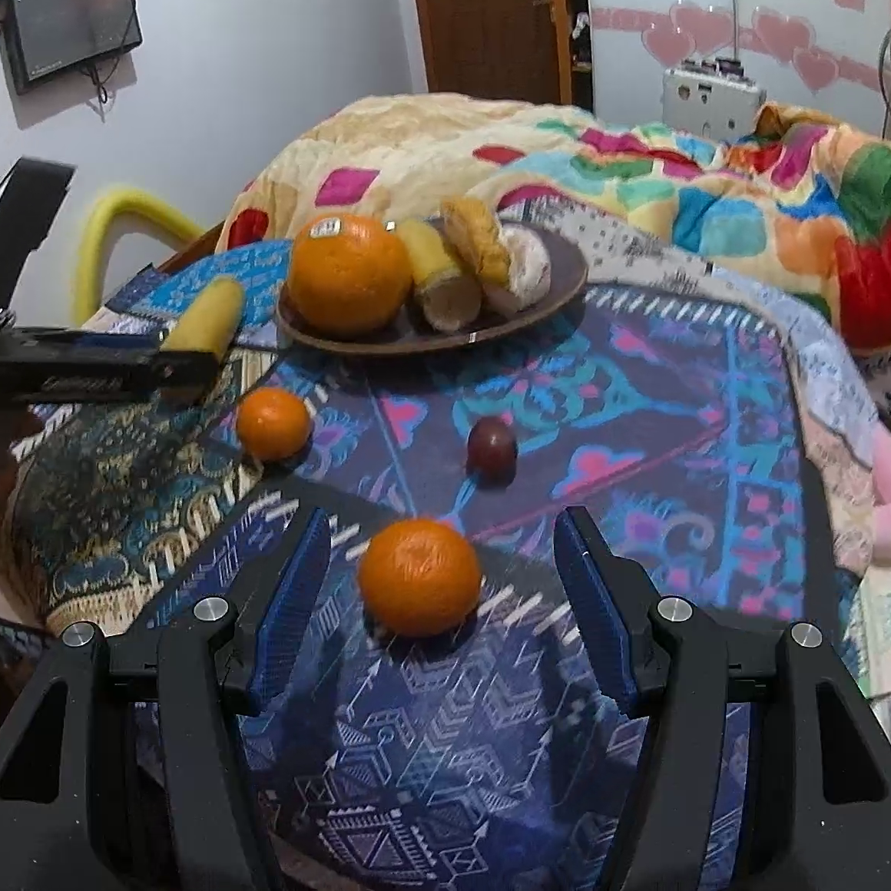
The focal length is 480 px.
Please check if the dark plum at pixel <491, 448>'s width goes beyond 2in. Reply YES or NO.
NO
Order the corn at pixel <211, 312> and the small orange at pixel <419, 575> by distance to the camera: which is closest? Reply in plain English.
The small orange, by the look of it.
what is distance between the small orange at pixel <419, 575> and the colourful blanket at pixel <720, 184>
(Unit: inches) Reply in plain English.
24.8in or so.
